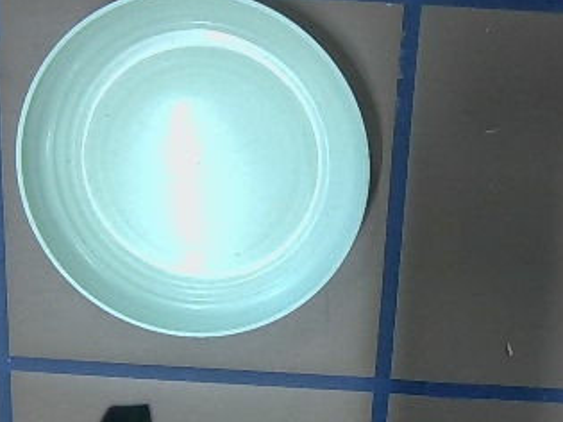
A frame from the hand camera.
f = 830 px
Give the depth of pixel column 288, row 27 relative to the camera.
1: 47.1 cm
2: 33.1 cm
1: 47.1 cm
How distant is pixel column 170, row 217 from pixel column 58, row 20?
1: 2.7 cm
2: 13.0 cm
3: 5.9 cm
2: 13.0 cm
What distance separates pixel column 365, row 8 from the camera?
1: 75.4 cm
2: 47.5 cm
2: 47.5 cm
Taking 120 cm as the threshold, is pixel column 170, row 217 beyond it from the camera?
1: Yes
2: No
2: No
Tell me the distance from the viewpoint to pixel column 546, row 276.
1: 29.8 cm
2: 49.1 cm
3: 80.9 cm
2: 49.1 cm
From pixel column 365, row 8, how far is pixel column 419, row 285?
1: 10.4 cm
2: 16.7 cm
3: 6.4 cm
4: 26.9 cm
2: 16.7 cm
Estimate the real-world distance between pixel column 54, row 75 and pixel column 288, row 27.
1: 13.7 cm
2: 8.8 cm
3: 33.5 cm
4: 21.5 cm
1: 13.7 cm
